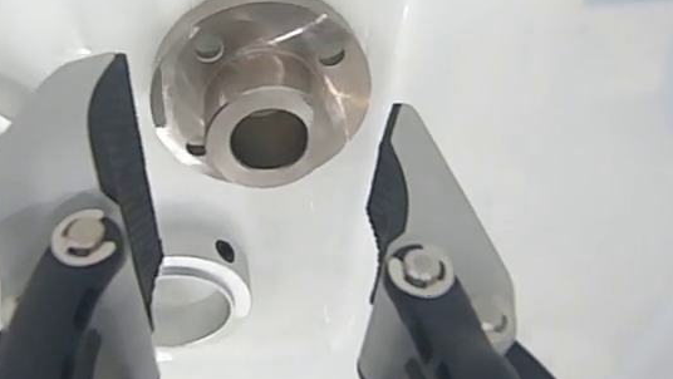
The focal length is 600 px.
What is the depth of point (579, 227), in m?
0.21
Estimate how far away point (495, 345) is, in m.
0.08
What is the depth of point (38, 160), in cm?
10.0
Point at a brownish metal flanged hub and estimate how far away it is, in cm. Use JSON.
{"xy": [261, 97], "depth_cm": 13.0}
